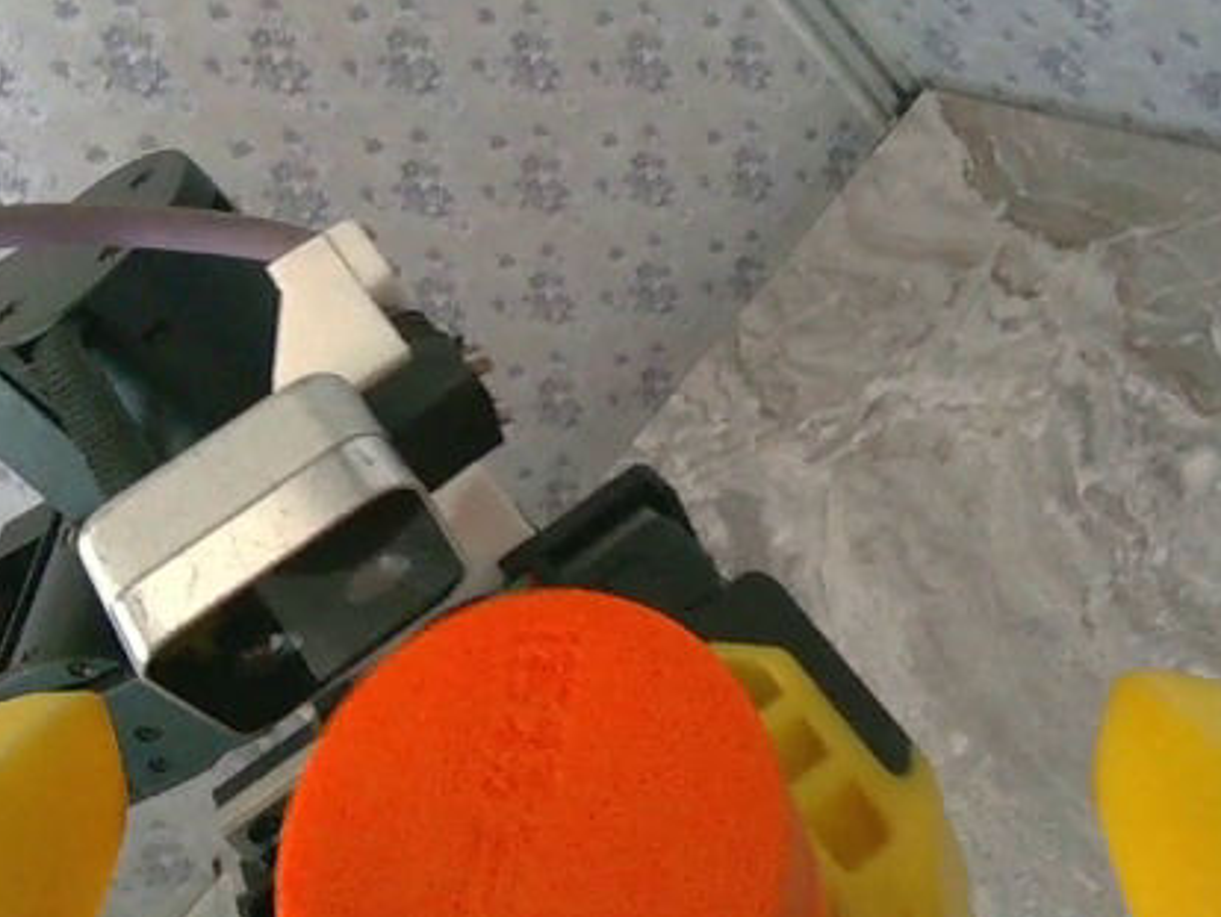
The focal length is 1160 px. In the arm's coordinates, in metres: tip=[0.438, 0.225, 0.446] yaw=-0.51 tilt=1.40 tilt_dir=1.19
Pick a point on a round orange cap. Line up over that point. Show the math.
Round orange cap: pixel (532, 803)
Going straight down, the gripper lands at: (738, 827)
Gap right in the picture ≈ -0.016 m
Gap up in the picture ≈ 0.004 m
Picture right, in the arm's axes = (cos(yaw), sin(yaw)) = (cos(-0.51), sin(-0.51)) = (0.873, -0.488)
Picture up, in the arm's axes = (-sin(yaw), cos(yaw)) = (0.488, 0.873)
Move = gap right * picture right + gap up * picture up = -0.016 * (0.873, -0.488) + 0.004 * (0.488, 0.873) = (-0.012, 0.011) m
Target = tip + move = (0.438, 0.225) + (-0.012, 0.011) = (0.426, 0.236) m
Distance to move = sqrt((-0.012)^2 + 0.011^2) = 0.016 m
Lined up before the move (within 0.02 m)? 0.016 < 0.02, so yes
